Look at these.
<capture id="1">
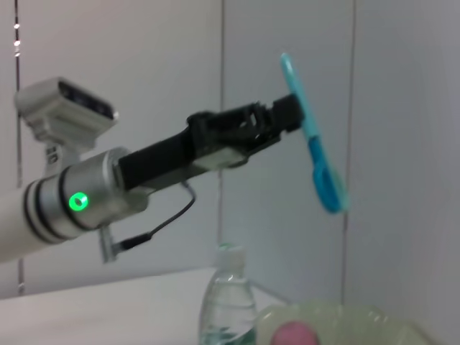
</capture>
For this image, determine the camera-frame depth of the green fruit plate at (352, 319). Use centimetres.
Approx. 59.2 centimeters.
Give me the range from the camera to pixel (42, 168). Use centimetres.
Approx. 80.8 centimeters.
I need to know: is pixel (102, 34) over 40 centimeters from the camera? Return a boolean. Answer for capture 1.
True
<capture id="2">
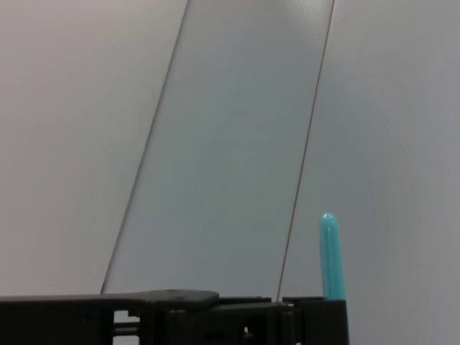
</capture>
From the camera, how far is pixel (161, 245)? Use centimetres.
Approx. 71.0 centimeters.
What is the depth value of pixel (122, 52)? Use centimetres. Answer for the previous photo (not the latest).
Approx. 86.1 centimeters.
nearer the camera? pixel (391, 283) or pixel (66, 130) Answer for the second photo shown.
Pixel (391, 283).
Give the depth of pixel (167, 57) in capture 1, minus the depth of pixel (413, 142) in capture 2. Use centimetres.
43.3 centimeters.
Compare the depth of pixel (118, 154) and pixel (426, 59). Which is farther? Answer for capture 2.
Pixel (118, 154).
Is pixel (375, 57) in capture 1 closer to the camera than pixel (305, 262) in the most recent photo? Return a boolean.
False
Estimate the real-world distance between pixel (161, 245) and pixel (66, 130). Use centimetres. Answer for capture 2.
Approx. 25.7 centimeters.
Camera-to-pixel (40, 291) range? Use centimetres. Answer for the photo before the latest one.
Approx. 83.0 centimeters.
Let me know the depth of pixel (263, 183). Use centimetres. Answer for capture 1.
Approx. 83.3 centimeters.
